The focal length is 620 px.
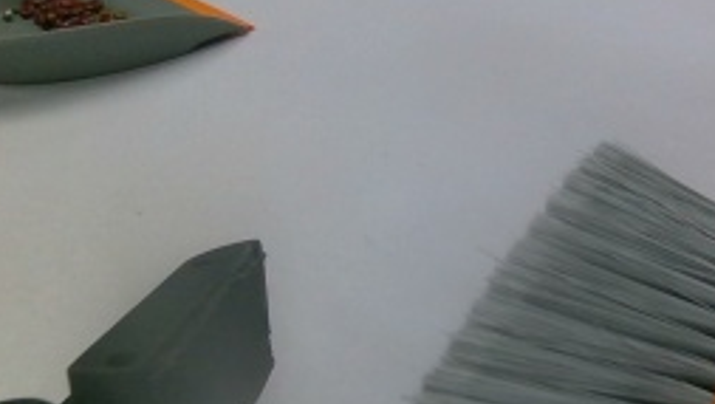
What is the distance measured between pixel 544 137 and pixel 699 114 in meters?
0.065

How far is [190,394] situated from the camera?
0.074 metres

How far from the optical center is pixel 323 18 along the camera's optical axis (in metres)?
0.364

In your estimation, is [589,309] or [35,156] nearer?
[589,309]

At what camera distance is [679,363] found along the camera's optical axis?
0.148m

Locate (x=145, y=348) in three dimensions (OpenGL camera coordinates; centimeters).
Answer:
(-2.3, -1.6, -7.1)

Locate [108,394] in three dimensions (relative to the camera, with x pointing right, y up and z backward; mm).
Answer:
(-25, -20, -67)

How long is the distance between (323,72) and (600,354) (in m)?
0.203

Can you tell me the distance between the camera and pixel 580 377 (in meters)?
0.151

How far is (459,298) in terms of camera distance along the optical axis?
0.587 feet

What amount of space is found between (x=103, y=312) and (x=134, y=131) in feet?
0.365

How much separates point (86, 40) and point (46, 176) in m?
0.106

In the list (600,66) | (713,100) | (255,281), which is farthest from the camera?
(600,66)

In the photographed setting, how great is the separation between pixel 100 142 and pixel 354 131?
11.1 centimetres

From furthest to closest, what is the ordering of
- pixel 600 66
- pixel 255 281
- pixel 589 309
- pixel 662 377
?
pixel 600 66 > pixel 589 309 > pixel 662 377 > pixel 255 281

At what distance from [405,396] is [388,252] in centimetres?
5.5

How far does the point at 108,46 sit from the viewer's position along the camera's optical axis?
1.113 ft

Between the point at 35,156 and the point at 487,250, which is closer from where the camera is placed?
the point at 487,250

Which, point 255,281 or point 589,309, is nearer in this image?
point 255,281

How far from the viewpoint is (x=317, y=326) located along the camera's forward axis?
0.591ft

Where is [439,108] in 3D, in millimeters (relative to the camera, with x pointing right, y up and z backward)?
(36, 40, -265)

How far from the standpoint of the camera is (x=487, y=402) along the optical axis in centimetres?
15.0

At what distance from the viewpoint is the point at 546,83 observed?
270mm
